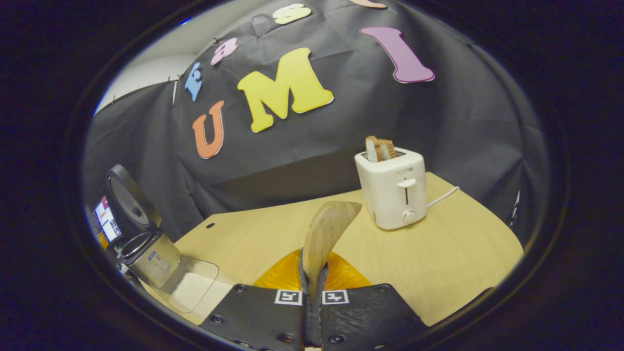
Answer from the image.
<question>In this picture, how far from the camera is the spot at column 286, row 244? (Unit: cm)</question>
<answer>37.6 cm.</answer>
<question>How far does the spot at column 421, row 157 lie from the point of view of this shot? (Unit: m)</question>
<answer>0.249 m.</answer>
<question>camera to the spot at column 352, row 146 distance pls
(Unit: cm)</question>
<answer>49.6 cm.</answer>
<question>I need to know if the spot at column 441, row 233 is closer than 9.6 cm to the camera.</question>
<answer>No.</answer>
